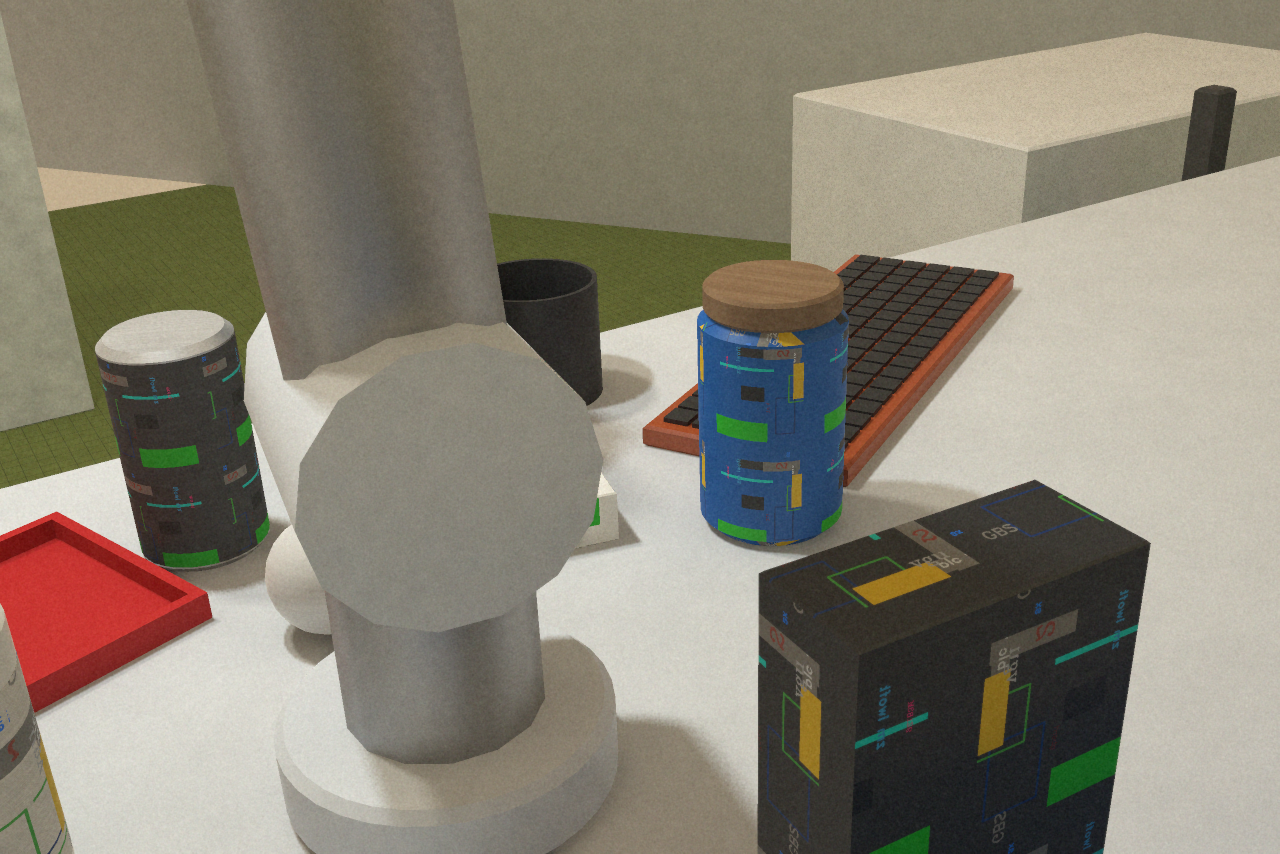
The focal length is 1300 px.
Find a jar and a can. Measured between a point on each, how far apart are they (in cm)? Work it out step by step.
Jar: pixel (772, 400), depth ≈ 63.1 cm
Can: pixel (184, 438), depth ≈ 63.6 cm
Difference in the image plane ≈ 28.8 cm
Depth difference = 63.6 - 63.1 = 0.5 cm
Straight-line distance = sqrt(difference in the image plane^2 + depth difference^2) = sqrt(28.8^2 + 0.5^2) = 28.8 cm
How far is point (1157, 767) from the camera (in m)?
0.51
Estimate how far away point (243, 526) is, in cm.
67.1
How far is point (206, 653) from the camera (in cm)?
60.4
